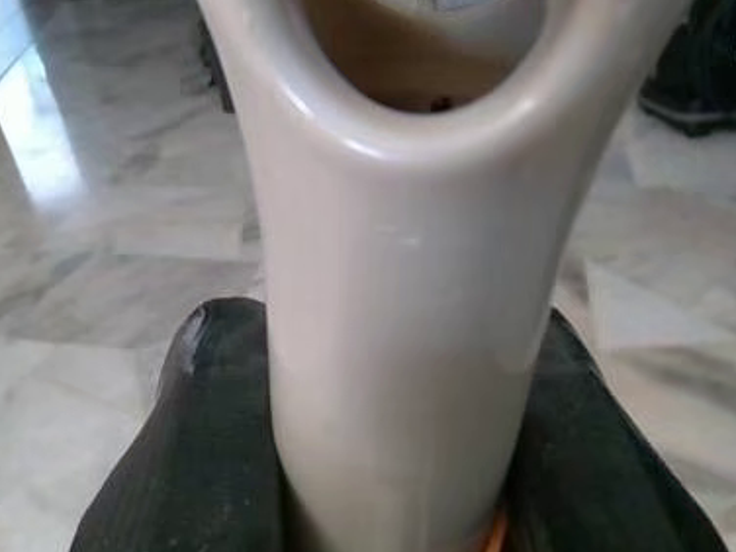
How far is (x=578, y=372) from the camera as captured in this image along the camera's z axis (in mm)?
76

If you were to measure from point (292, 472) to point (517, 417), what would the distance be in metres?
0.018

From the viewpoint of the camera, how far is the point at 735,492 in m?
0.974

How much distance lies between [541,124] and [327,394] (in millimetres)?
29

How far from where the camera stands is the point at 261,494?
62mm

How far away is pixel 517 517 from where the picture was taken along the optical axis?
0.215 feet

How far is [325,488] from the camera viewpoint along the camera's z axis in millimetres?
63

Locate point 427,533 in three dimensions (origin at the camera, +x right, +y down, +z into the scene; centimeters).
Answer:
(0.5, 2.1, 6.4)

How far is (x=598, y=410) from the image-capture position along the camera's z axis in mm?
71

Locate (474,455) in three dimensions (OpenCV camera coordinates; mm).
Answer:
(8, 14, 61)

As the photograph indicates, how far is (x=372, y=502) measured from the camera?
0.204 ft

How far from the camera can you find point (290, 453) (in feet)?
0.208

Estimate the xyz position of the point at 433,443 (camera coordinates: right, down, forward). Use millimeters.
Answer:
(5, 12, 59)

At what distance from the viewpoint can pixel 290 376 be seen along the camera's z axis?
6.0 cm
